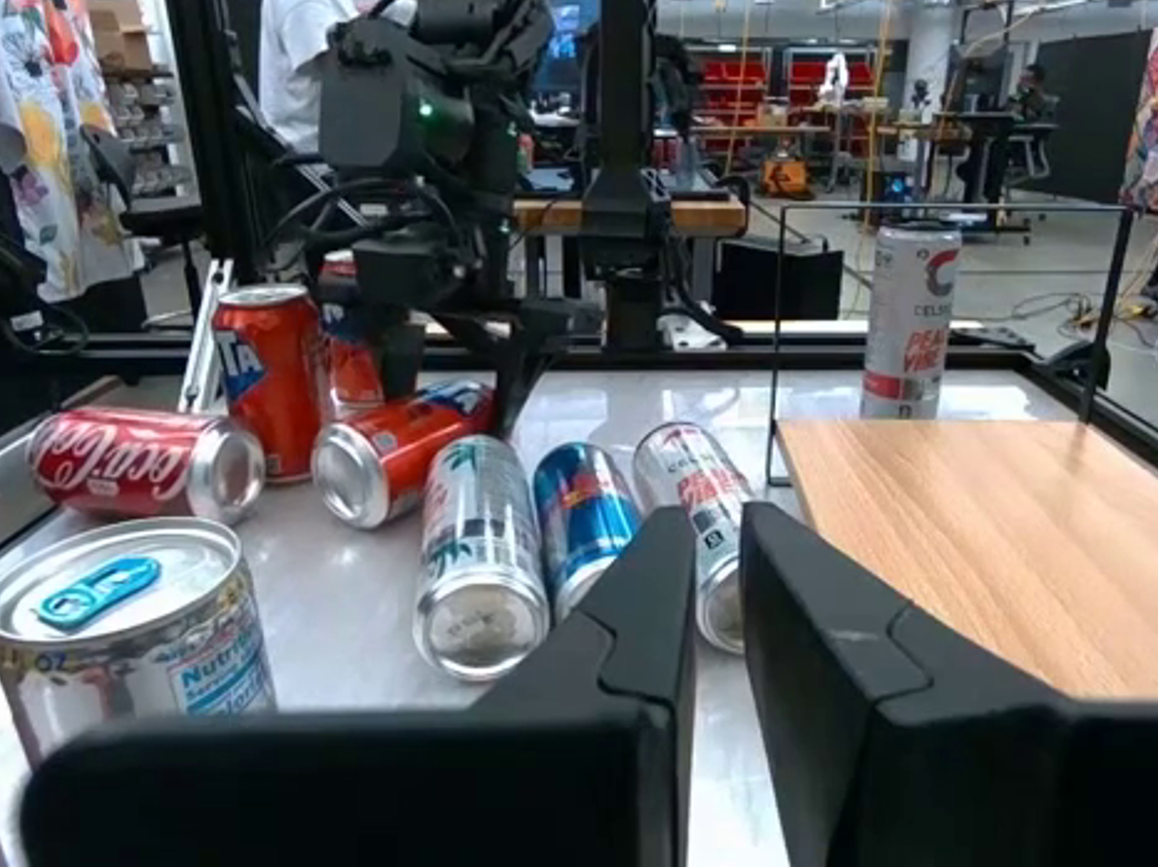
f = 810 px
Prompt: To put the red fanta can located at (351, 361) dead centre, is aiming the camera a bit more to the left the correct fix? Format: JSON
Response: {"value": "yes"}

Prompt: If the blue can located at (590, 515) and the red fanta can located at (351, 361) swapped places, on which side of the blue can located at (590, 515) would the red fanta can located at (351, 361) then be in the image, right or left? Format: JSON
Response: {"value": "right"}

Prompt: If the photo is revealed on screen with a downward wipe, which of the blue can located at (590, 515) or the red fanta can located at (351, 361) shows up first? Format: JSON
Response: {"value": "the red fanta can"}

